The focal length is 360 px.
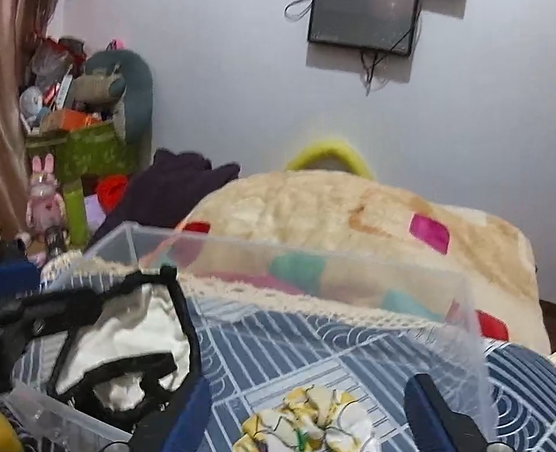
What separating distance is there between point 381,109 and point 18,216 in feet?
5.71

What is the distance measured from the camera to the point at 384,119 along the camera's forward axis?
136.8 cm

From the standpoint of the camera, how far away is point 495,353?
0.21 meters

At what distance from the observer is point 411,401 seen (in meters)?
0.10

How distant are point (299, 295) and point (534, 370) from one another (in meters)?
0.19

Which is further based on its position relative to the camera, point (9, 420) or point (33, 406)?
point (9, 420)

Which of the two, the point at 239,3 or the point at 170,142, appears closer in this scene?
the point at 239,3

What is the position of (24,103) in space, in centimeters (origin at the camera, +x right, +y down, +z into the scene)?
(-130.2, -70.1, 144.9)

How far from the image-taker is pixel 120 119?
1.52 m

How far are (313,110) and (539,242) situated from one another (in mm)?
1143

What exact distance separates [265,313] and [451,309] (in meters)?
0.14

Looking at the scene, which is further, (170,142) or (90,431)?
(170,142)

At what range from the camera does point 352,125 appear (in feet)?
4.67

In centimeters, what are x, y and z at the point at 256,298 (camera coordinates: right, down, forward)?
(-1.7, 5.5, 27.3)

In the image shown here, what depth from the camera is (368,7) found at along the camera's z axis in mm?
1148

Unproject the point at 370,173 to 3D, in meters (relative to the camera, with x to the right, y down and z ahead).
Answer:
(0.382, -0.228, 1.473)

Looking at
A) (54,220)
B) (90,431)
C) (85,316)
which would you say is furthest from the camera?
(54,220)

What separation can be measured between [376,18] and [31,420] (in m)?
1.44

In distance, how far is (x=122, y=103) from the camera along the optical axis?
1.52 meters

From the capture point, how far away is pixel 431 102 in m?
1.27

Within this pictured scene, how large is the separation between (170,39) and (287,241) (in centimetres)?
139.3

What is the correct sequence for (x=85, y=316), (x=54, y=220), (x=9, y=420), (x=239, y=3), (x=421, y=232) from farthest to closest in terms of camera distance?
(x=239, y=3) > (x=54, y=220) > (x=421, y=232) > (x=9, y=420) > (x=85, y=316)

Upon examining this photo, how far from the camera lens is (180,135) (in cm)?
169.2
